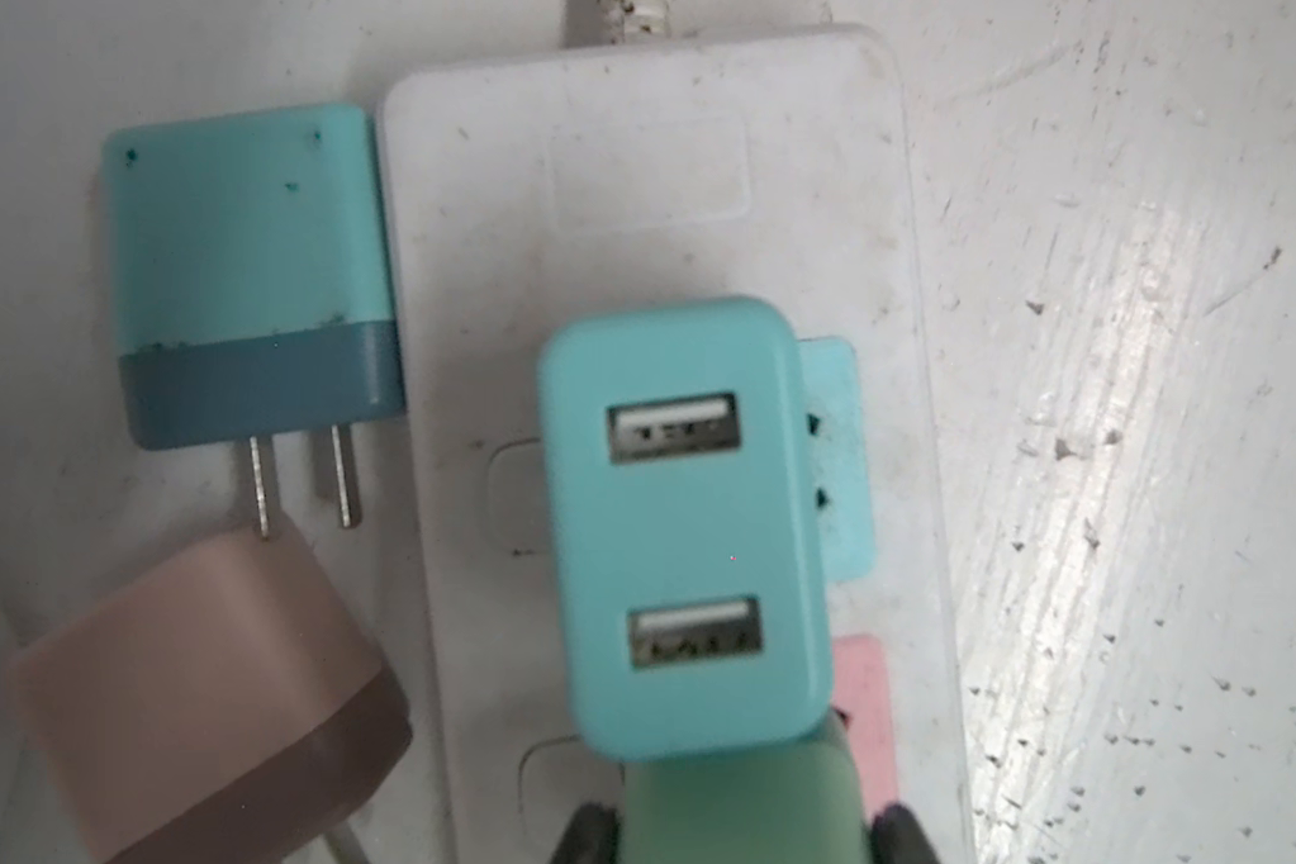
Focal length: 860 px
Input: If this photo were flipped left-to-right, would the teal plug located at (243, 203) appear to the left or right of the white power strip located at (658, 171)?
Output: right
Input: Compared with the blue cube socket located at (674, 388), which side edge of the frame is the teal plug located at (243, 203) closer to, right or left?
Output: left
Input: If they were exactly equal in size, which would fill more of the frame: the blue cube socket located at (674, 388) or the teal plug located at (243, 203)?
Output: the blue cube socket
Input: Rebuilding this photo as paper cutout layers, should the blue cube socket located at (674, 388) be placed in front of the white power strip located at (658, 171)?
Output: yes
